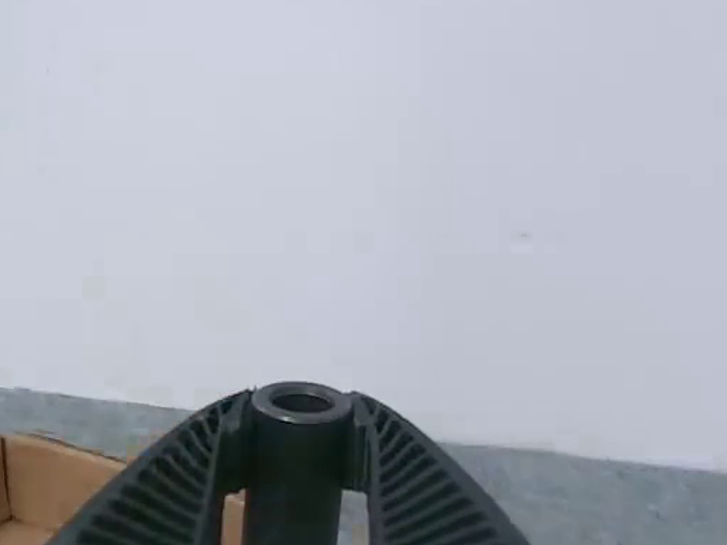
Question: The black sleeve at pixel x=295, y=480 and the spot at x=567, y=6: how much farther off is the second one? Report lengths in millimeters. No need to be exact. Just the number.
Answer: 193

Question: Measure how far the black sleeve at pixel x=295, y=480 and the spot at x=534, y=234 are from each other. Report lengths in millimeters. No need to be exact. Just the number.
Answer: 253

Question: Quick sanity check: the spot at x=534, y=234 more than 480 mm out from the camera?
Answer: no

